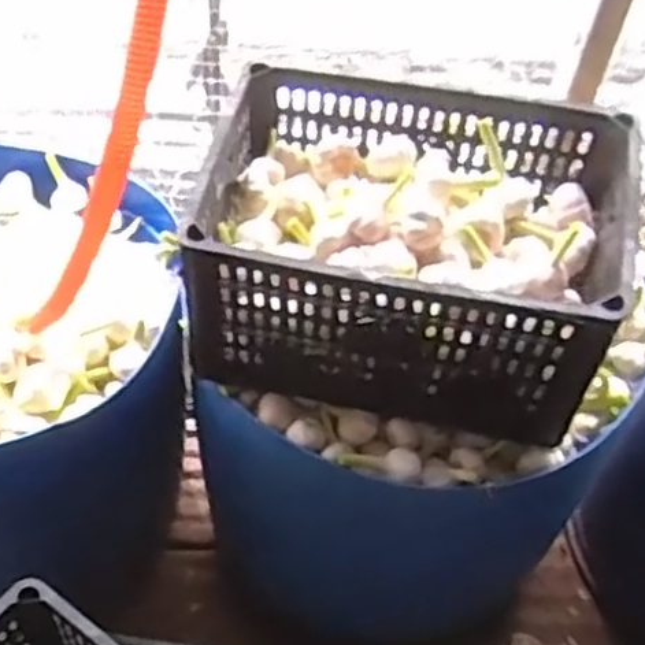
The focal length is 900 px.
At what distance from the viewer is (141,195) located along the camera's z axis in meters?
1.32

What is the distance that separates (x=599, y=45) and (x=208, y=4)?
0.52 m

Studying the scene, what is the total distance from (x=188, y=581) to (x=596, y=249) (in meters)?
0.80

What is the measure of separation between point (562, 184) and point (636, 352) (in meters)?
0.22

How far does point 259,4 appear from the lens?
7.965ft

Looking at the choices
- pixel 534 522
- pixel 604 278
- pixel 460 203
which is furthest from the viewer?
pixel 534 522

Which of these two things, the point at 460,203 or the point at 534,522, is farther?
the point at 534,522

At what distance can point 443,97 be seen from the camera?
108.4 centimetres

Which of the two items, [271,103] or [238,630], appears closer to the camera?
[271,103]

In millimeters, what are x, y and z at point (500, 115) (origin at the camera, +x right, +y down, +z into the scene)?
(197, -226, 1103)

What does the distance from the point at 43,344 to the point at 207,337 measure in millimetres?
277

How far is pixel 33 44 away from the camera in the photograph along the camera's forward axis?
2272 millimetres

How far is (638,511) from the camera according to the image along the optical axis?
1260 millimetres

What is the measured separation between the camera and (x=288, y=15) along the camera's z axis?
239.8 centimetres

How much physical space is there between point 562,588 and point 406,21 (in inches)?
55.67

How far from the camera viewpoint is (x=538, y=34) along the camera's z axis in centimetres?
213.7

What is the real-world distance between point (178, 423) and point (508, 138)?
642mm

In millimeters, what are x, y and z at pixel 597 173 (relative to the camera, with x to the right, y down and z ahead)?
(299, -157, 1076)

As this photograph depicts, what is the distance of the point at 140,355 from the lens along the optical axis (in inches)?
44.70

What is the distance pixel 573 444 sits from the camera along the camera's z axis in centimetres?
107.5

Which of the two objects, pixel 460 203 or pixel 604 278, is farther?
pixel 460 203

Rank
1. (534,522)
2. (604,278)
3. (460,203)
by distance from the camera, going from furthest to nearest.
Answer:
(534,522) > (460,203) > (604,278)

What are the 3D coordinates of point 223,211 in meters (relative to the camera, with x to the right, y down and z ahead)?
(-0.115, -0.122, 1.056)
